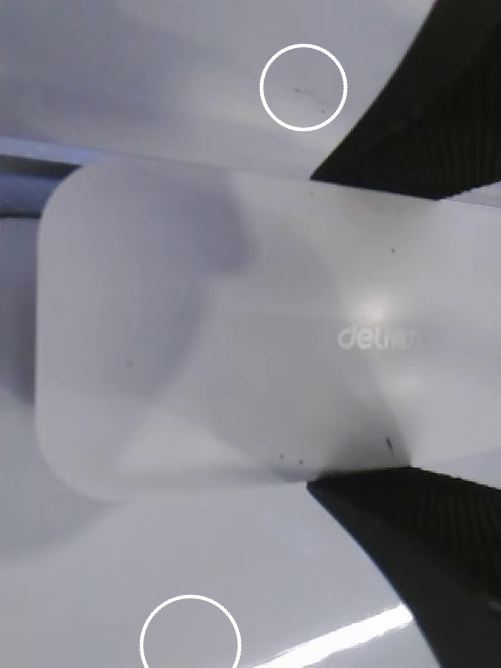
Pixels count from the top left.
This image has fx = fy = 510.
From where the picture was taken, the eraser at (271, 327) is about 99 mm away.
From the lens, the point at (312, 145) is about 173 mm away.
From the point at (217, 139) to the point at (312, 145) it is 36 mm.
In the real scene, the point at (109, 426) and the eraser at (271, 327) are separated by 35 mm, point to point.
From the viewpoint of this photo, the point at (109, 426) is 90 mm away.
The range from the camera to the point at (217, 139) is 156 mm.
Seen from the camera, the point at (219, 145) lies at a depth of 156 mm.
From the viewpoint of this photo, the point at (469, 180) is 100 mm away.
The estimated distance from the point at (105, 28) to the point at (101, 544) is 136 mm.
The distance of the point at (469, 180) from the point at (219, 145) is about 79 mm.
